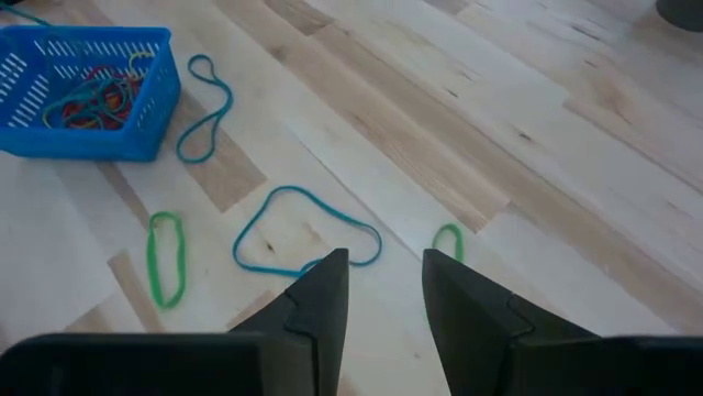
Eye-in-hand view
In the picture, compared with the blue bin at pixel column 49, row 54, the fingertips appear lower.
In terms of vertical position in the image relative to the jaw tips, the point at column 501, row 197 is further up.
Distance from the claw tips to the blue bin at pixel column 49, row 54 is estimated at 15.4 in.
